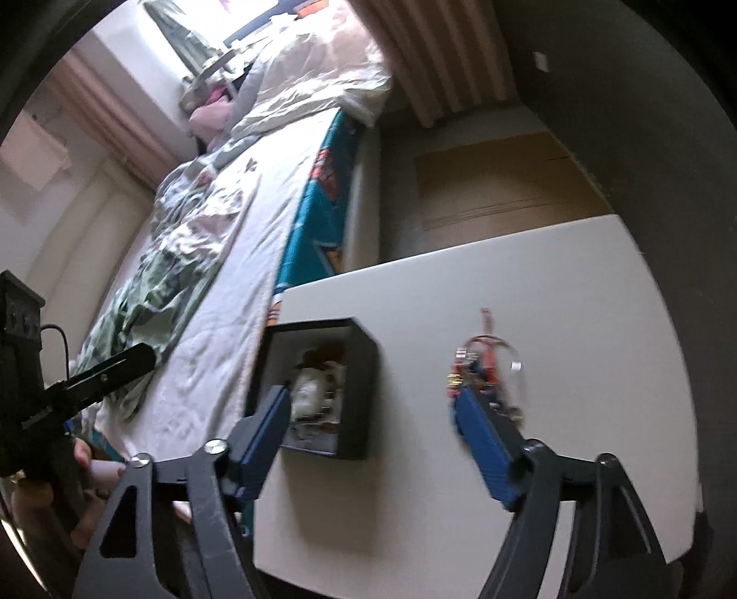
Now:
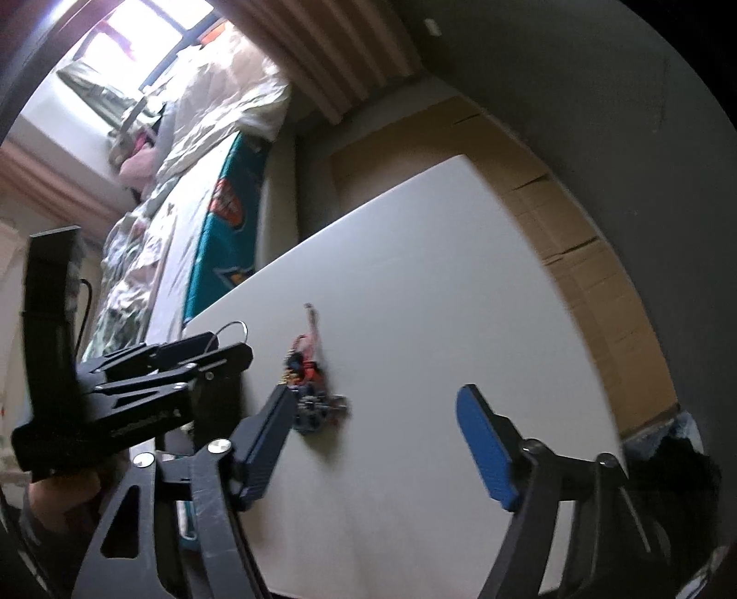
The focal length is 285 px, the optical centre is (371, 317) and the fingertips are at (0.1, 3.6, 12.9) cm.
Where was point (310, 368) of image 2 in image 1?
[493, 373]
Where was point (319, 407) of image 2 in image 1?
[499, 415]
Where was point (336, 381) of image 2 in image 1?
[512, 391]
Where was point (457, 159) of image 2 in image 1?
[615, 220]
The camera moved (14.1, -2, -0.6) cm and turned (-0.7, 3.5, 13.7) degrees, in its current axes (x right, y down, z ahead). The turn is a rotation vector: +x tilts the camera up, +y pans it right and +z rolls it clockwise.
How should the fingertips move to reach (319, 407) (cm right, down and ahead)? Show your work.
Same point in image 1: (499, 415)
Lens distortion: too large to triangulate
Depth by eye ≈ 20.8 cm
Right of the camera ≈ -3.9 cm
Down from the camera ≈ 6.9 cm
Offset = (right, down, depth) - fingertips = (-3.9, 6.9, 20.8) - (0.1, 3.6, 12.9) = (-4.0, 3.3, 7.9) cm
Between the fingers? no
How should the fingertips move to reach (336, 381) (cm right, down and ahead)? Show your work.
Same point in image 1: (512, 391)
Lens distortion: too large to triangulate
Depth by eye ≈ 22.0 cm
Right of the camera ≈ -2.8 cm
Down from the camera ≈ 5.1 cm
Offset = (right, down, depth) - fingertips = (-2.8, 5.1, 22.0) - (0.1, 3.6, 12.9) = (-2.9, 1.5, 9.1) cm
Between the fingers? no
